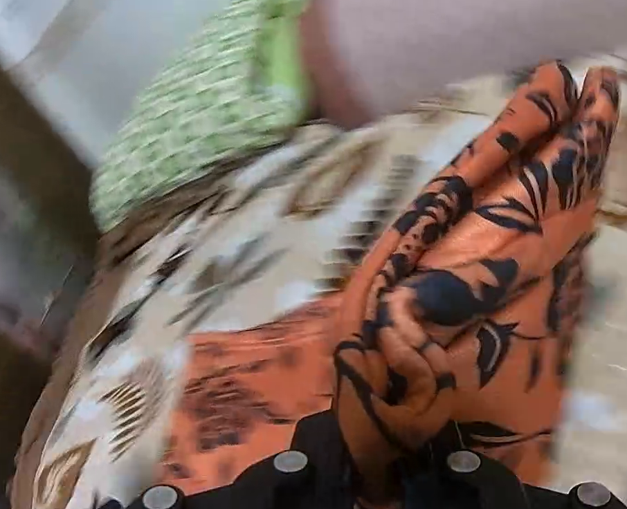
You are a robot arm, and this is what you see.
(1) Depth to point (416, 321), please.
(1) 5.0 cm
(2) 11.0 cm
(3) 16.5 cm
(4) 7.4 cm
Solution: 4
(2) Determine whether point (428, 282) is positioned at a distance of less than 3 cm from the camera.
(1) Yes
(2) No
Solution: 2
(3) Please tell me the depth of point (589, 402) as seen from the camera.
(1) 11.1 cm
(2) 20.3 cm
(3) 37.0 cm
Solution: 2
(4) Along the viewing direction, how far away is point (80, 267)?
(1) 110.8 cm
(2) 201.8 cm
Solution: 1
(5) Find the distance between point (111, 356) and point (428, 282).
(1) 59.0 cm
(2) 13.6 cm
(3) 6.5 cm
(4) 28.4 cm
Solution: 1
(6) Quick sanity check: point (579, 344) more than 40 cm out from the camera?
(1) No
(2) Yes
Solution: 1
